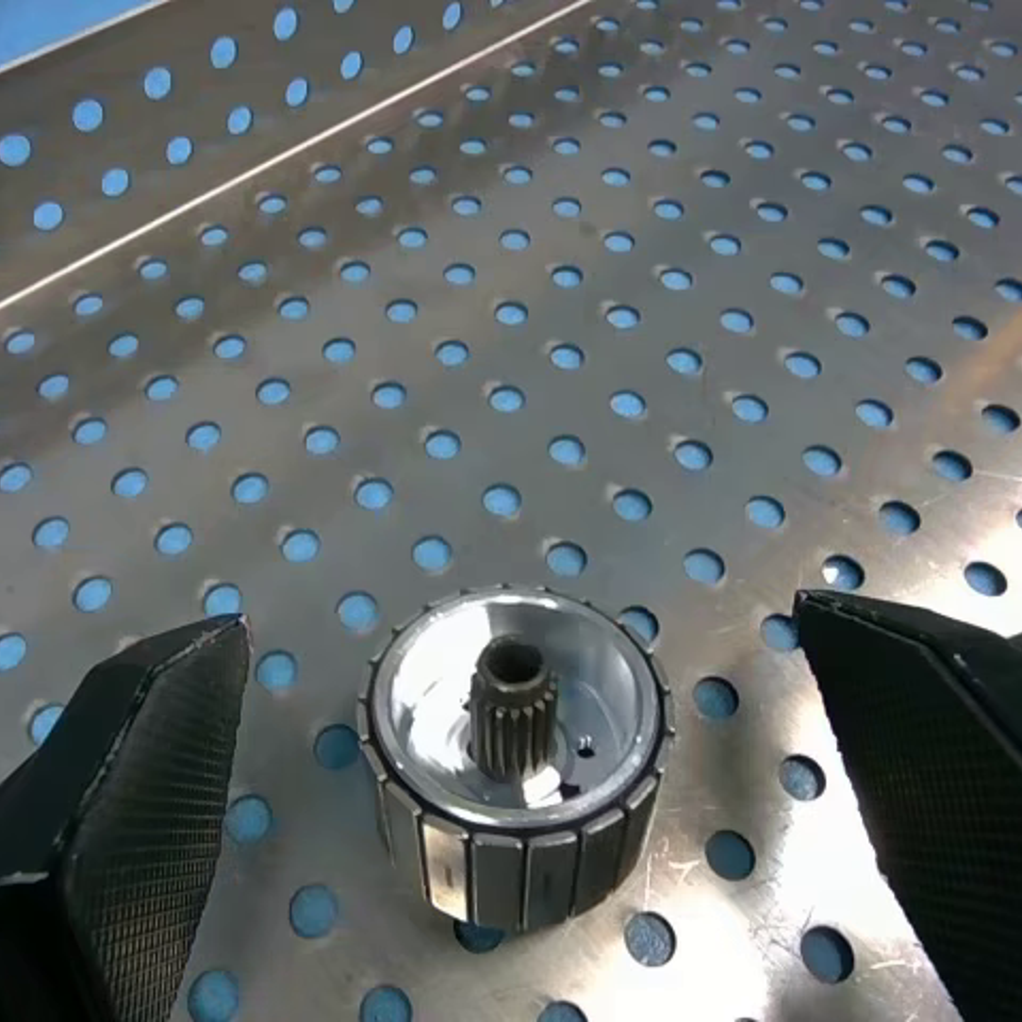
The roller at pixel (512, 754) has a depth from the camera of 3.6 in.
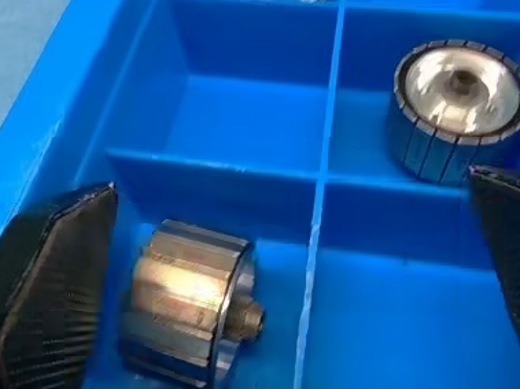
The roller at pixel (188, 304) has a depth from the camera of 4.4 in.
